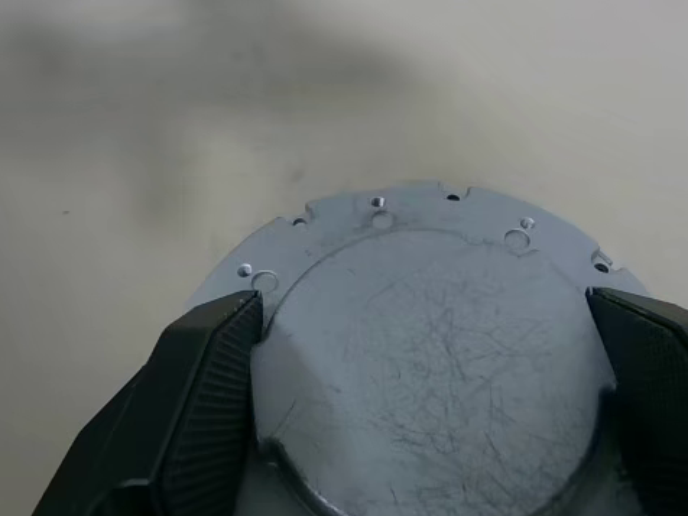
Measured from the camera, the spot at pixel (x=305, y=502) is 0.083 metres away.
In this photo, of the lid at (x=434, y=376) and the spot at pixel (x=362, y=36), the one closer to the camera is the lid at (x=434, y=376).
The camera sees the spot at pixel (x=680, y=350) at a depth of 0.071 metres.
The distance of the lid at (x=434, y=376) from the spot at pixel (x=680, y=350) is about 0.035 metres.
